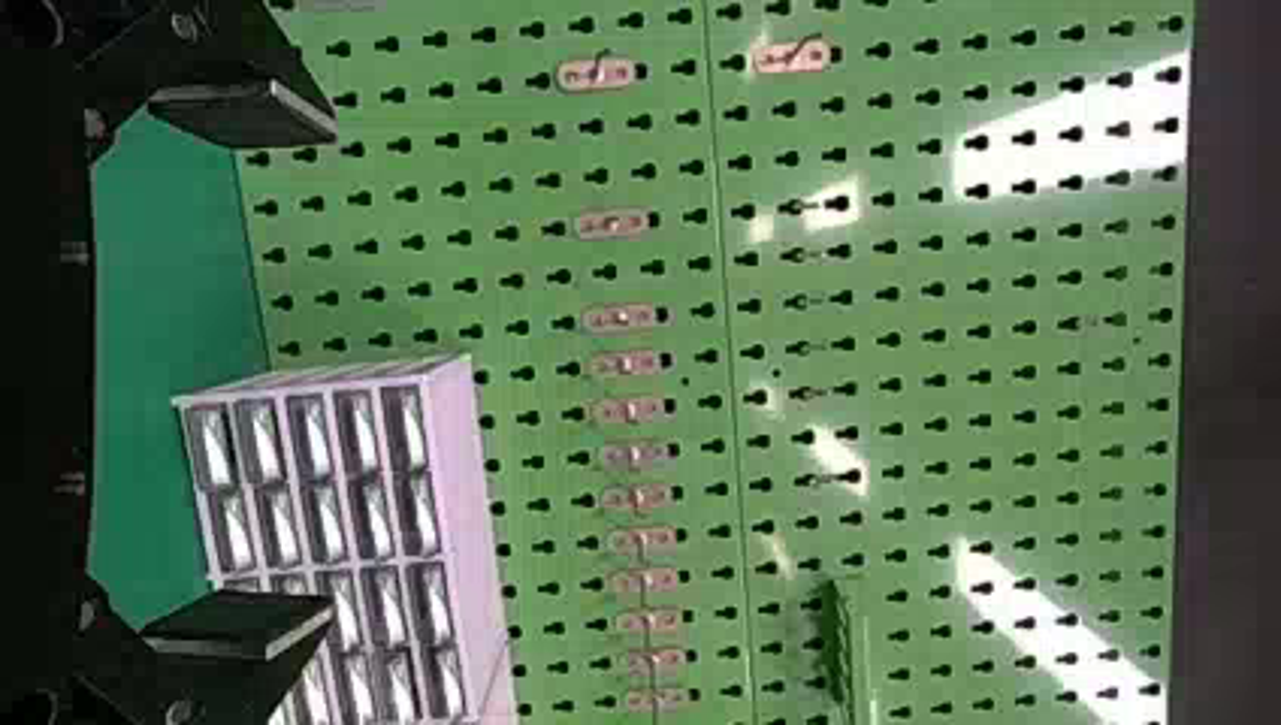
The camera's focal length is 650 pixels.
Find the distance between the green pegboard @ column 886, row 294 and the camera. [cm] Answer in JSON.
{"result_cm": 71}
